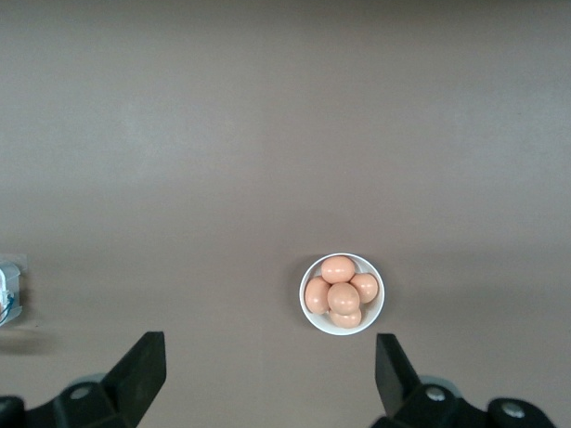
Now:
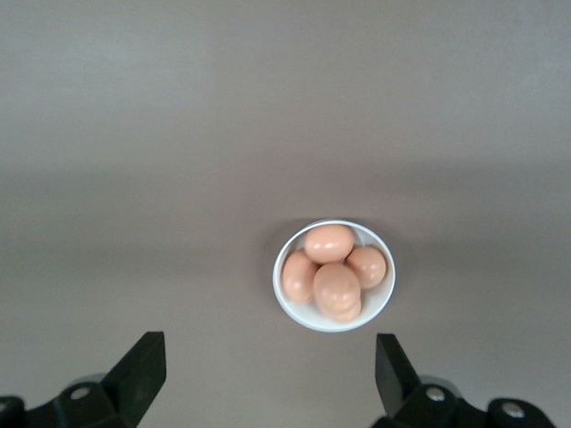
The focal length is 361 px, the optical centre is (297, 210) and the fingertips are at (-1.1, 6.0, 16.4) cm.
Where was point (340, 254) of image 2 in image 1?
[345, 277]
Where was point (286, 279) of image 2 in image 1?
[308, 296]
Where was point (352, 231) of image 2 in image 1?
[354, 263]
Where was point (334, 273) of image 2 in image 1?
[341, 288]
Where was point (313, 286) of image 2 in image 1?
[327, 300]
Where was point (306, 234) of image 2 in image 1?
[322, 263]
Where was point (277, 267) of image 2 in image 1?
[301, 288]
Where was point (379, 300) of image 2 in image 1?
[373, 312]
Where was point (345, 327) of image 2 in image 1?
[351, 331]
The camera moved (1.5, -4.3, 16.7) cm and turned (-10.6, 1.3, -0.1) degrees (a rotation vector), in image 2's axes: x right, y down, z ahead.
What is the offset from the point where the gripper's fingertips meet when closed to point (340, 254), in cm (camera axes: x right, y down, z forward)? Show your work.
Same point in image 1: (345, 277)
Lens distortion: small
Corrected for the turn = (345, 277) rotated by (10.6, -1.3, 0.1) degrees = (336, 209)
Disparity in y = 209 - 254 = -45 px
Pixels from centre = 209 - 210 = -1 px
Depth = (focal length * move down - pixels from centre * move ahead) / disparity = (361 * (-4.3) - (-1) * 16.7) / (-45) = (-1552.3 - (-16.7)) / (-45) = -1535.6 / (-45) = 34.1 cm
Right of the camera = (x - centre x) * depth / focal length = (340 - 297) * 34.1 / 361 = 4.1 cm
Down from the camera = (y - centre y) * depth / focal length = (254 - 210) * 34.1 / 361 = 4.2 cm
Offset = (right, down, depth) - fingertips = (4.1, 4.2, 34.1) - (-1.1, 6.0, 16.4) = (5.2, -1.8, 17.7) cm
Would closing now pinch that exact spot? no
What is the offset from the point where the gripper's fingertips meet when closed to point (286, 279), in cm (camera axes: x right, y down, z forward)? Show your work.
Same point in image 1: (308, 296)
Lens distortion: small
Corrected for the turn = (308, 296) rotated by (10.6, -1.3, 0.1) degrees = (300, 228)
Disparity in y = 228 - 279 = -51 px
Pixels from centre = 228 - 210 = 18 px
Depth = (focal length * move down - pixels from centre * move ahead) / disparity = (361 * (-4.3) - 18 * 16.7) / (-51) = (-1552.3 - 300.6) / (-51) = -1852.9 / (-51) = 36.3 cm
Right of the camera = (x - centre x) * depth / focal length = (286 - 297) * 36.3 / 361 = -1.1 cm
Down from the camera = (y - centre y) * depth / focal length = (279 - 210) * 36.3 / 361 = 6.9 cm
Offset = (right, down, depth) - fingertips = (-1.1, 6.9, 36.3) - (-1.1, 6.0, 16.4) = (0.0, 0.9, 19.9) cm
Would closing now pinch that exact spot? no
